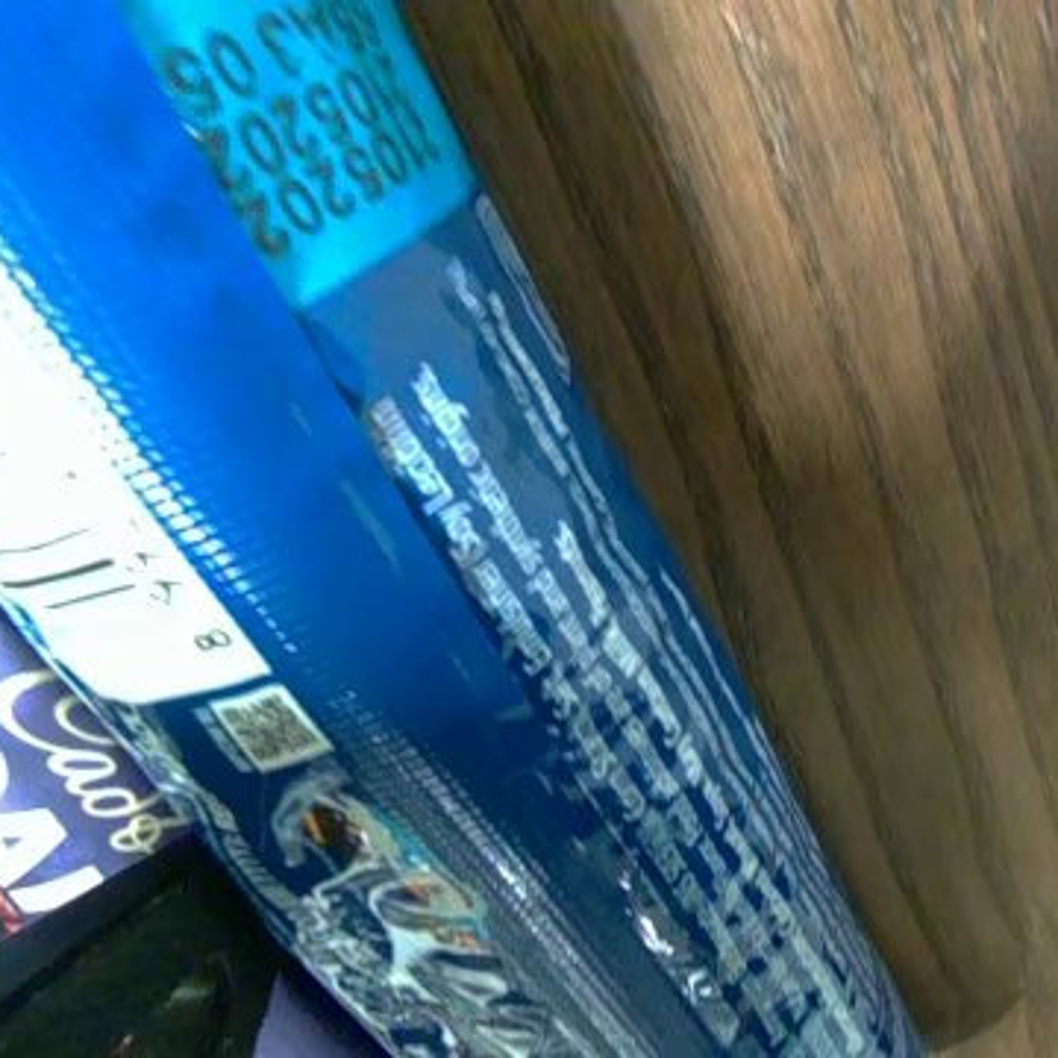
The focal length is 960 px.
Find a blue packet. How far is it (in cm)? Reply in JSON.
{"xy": [263, 468], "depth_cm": 5.5}
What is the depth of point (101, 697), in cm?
6.4
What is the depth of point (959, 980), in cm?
14.5
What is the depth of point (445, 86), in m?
0.084
